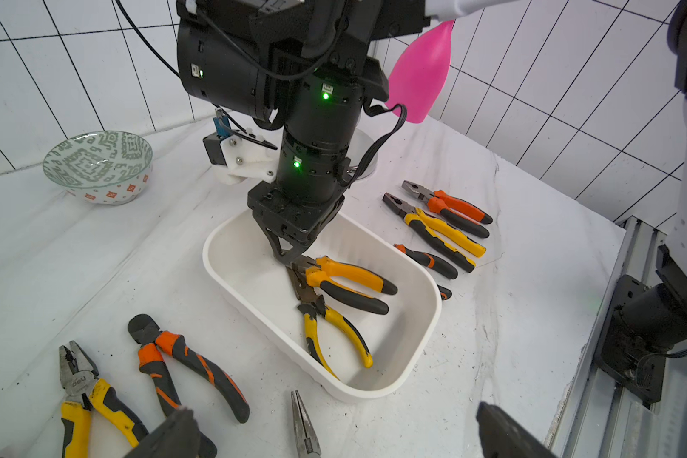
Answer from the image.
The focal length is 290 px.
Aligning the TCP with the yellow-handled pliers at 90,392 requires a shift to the left.
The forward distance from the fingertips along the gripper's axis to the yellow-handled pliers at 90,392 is 109 mm.
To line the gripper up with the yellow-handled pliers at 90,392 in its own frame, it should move 208 mm left and 122 mm down.
